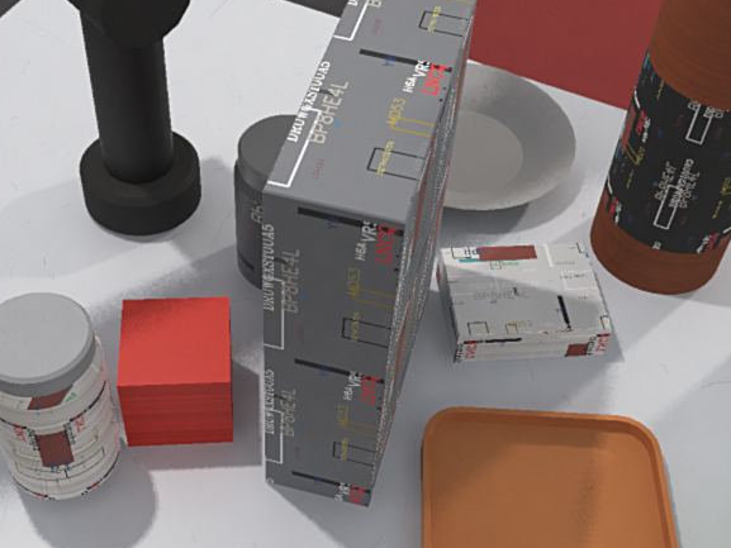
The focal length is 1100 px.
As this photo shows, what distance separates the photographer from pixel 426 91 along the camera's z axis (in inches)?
19.02

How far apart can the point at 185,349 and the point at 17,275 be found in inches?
6.49

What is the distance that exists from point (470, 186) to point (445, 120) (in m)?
0.255

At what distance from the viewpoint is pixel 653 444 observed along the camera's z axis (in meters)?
0.622

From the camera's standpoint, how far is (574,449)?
62.8 centimetres

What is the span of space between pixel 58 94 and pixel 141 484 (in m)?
0.338

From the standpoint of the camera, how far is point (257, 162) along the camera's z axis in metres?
0.625

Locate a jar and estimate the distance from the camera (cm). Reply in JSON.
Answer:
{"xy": [48, 394], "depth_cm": 51.8}

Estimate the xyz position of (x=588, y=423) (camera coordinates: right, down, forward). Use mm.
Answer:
(129, 87, 634)

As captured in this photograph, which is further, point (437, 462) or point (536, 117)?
point (536, 117)

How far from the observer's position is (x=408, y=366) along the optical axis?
26.12 inches

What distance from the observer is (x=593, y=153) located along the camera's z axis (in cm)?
80.1

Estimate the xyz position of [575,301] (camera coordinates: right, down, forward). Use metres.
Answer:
(0.129, 0.017, 0.670)

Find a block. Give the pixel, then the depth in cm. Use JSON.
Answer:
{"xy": [176, 371], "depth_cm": 57.9}

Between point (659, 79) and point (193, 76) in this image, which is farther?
point (193, 76)

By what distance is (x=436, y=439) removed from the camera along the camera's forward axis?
2.056 feet

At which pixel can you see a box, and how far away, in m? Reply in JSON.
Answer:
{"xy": [357, 230], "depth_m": 0.439}

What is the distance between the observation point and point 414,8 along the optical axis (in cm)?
52.3

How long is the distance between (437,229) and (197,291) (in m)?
0.160

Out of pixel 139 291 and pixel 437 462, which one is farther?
pixel 139 291
